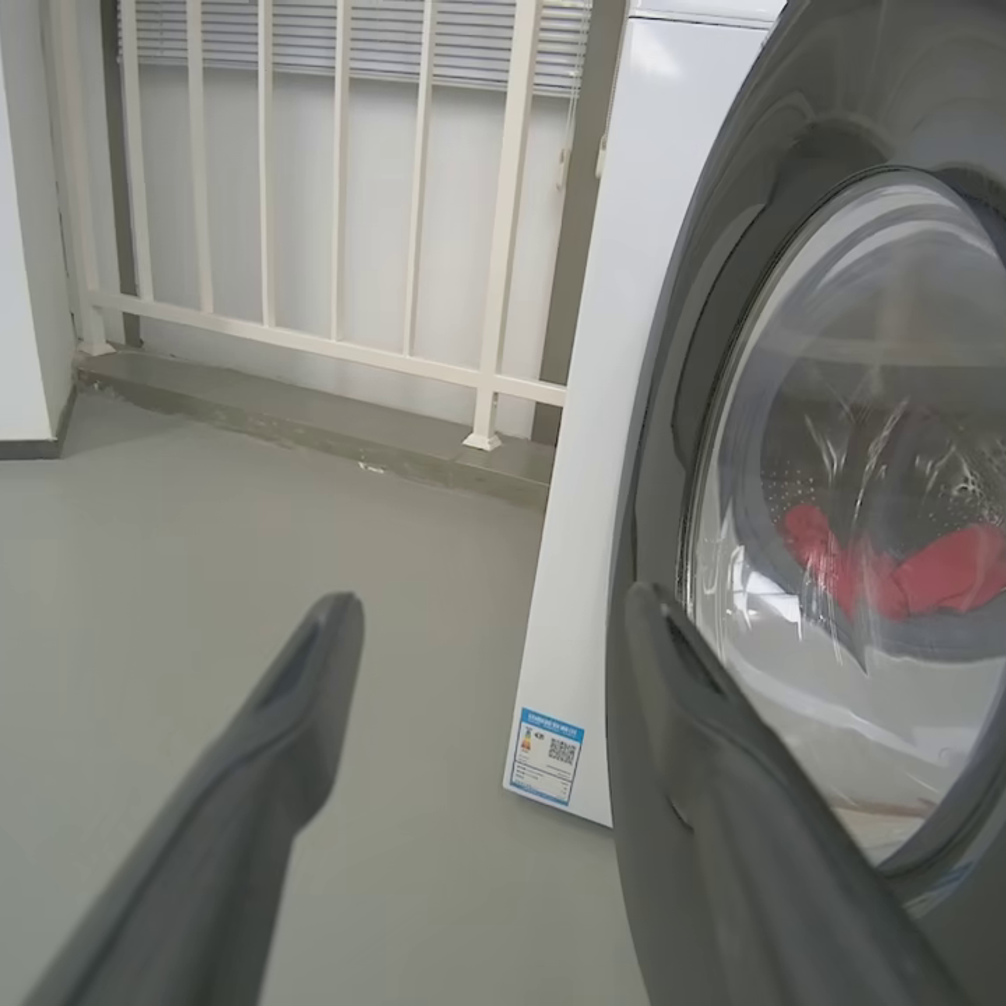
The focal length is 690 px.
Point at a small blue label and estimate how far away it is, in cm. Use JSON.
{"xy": [545, 756], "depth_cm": 64.8}
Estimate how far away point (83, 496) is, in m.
1.118
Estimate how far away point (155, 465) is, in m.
1.259
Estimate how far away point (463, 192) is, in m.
1.136
